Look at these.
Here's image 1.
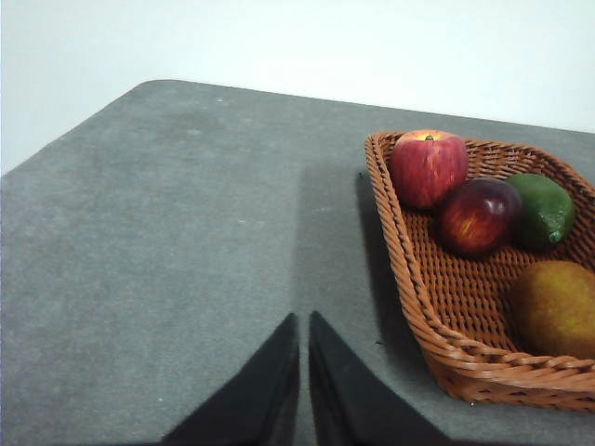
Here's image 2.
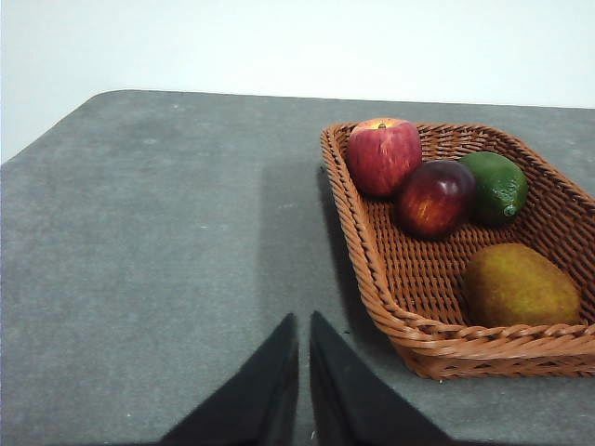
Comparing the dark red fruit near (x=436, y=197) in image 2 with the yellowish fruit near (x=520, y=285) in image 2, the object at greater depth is the dark red fruit.
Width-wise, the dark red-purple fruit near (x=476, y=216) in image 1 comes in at 5.5 centimeters.
